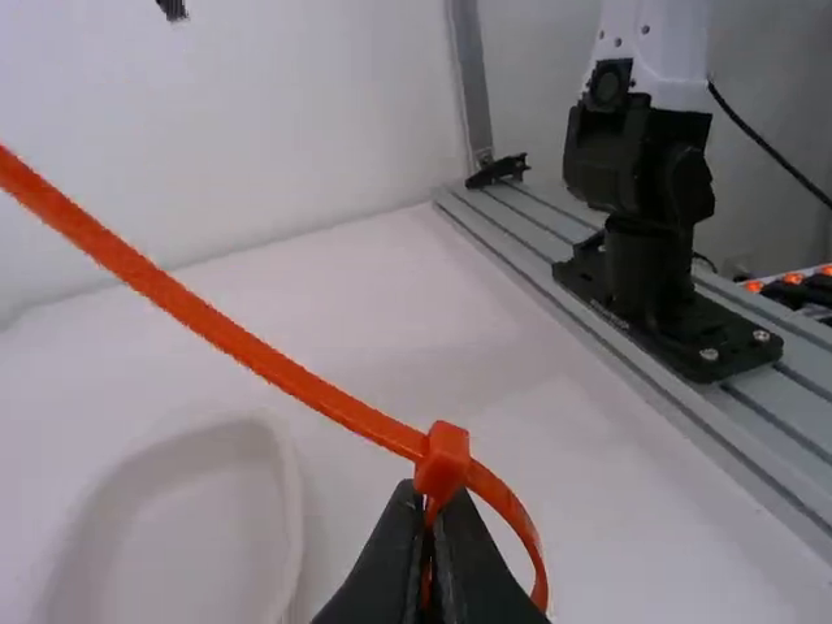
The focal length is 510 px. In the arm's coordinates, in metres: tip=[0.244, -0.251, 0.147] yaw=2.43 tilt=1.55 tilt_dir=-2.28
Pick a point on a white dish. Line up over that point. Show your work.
White dish: at (170, 514)
Where the gripper would land: below the image
Error right in the image ≈ -0.220 m
Error up in the image ≈ 0.179 m
Image right, in the arm's axes = (cos(yaw), sin(yaw)) = (cos(2.43), sin(2.43)) = (-0.757, 0.653)
Image up, in the arm's axes = (-sin(yaw), cos(yaw)) = (-0.653, -0.757)
Move = error right × image right + error up × image up = -0.220 × (-0.757, 0.653) + 0.179 × (-0.653, -0.757) = (0.050, -0.279) m
New position = tip + move = (0.244, -0.251) + (0.050, -0.279) = (0.294, -0.530) m
Distance to move = √(0.050² + (-0.279)²) = 0.283 m
Lined up before the move (within 0.02 m)? 0.283 ≥ 0.02, so no
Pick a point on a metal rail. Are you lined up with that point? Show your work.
Metal rail: at (728, 404)
Where the gripper would land: below the image
Error right in the image ≈ 0.154 m
Error up in the image ≈ 0.180 m
Image right, in the arm's axes = (cos(yaw), sin(yaw)) = (cos(2.43), sin(2.43)) = (-0.757, 0.653)
Image up, in the arm's axes = (-sin(yaw), cos(yaw)) = (-0.653, -0.757)
Move = error right × image right + error up × image up = 0.154 × (-0.757, 0.653) + 0.180 × (-0.653, -0.757) = (-0.234, -0.036) m
New position = tip + move = (0.244, -0.251) + (-0.234, -0.036) = (0.010, -0.287) m
Distance to move = √((-0.234)² + (-0.036)²) = 0.237 m
Lined up (within 0.02 m)? 0.237 ≥ 0.02, so no
